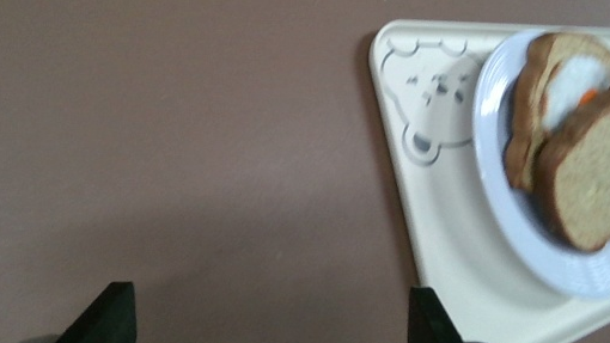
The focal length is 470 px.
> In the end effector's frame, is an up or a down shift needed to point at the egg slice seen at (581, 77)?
up
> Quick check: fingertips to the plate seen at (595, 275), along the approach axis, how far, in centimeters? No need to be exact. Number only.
21
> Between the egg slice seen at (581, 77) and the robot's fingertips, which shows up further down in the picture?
the robot's fingertips
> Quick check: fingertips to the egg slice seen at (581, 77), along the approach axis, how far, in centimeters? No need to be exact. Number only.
22
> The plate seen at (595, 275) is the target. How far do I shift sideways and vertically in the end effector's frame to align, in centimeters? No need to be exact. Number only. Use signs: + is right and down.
[25, 7]
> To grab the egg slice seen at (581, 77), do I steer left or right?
right
